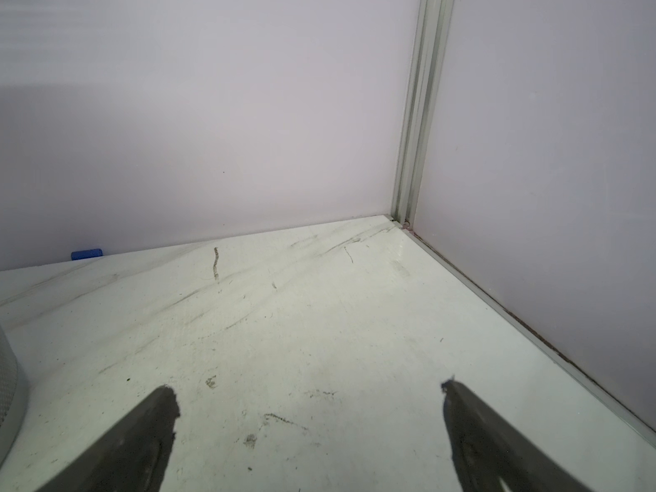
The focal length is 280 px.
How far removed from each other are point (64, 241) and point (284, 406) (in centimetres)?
38.5

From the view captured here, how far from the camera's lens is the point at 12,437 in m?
0.174

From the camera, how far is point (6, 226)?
12.89 inches

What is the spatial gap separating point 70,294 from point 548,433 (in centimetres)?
45.2

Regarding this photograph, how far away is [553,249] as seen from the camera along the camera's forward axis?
0.312m

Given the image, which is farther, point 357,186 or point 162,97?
point 357,186

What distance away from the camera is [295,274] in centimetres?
34.1

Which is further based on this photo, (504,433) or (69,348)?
(69,348)

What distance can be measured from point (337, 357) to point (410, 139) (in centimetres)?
34.7

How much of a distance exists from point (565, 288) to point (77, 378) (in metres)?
0.458

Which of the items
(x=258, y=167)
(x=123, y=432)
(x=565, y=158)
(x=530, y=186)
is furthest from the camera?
(x=258, y=167)

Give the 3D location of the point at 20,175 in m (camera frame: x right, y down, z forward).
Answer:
(-0.377, -0.081, 0.310)

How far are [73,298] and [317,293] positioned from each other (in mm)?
269

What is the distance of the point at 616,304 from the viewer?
0.894 ft

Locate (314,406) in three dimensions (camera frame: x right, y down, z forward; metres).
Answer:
(-0.011, 0.112, 0.211)

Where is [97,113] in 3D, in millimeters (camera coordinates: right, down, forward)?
(-278, -149, 311)

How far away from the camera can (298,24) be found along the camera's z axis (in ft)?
1.125

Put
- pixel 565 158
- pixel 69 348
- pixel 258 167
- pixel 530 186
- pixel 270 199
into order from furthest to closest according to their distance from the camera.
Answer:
pixel 270 199
pixel 258 167
pixel 530 186
pixel 565 158
pixel 69 348

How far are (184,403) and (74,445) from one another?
69 millimetres

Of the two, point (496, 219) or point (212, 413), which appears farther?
point (496, 219)

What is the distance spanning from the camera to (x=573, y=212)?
0.951ft

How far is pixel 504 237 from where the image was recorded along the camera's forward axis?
0.362 m

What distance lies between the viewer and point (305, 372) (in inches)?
9.20
